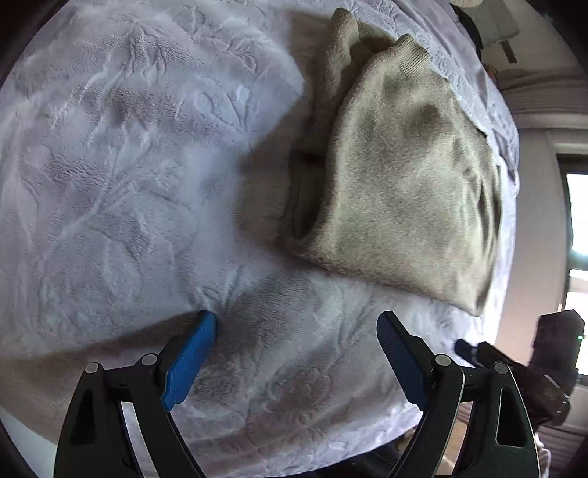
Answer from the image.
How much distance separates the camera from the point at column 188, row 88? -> 10.1 cm
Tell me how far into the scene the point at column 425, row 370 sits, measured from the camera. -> 6.7 cm
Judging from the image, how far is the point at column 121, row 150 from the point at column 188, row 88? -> 5.5 cm
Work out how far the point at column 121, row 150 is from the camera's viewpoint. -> 8.7 cm
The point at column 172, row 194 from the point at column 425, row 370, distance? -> 14.1 cm
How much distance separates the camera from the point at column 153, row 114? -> 9.5 cm
